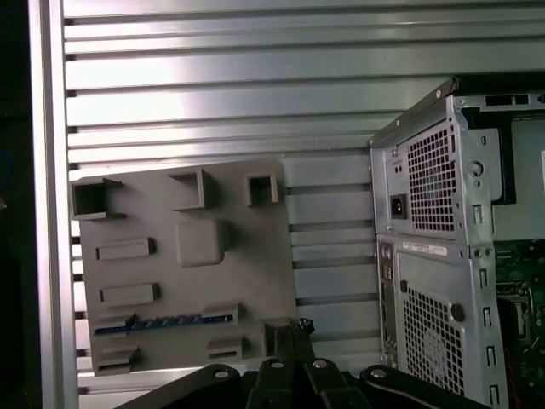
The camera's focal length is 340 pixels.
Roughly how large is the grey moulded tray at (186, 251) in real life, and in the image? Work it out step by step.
True size ~ 21.6 cm
Opposite edges: (84, 277), (290, 255)
Apparent size = sqrt((290 - 84)**2 + (277 - 255)**2) = 207 px
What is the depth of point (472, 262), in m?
0.20
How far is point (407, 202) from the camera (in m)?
0.31
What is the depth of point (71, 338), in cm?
35.2
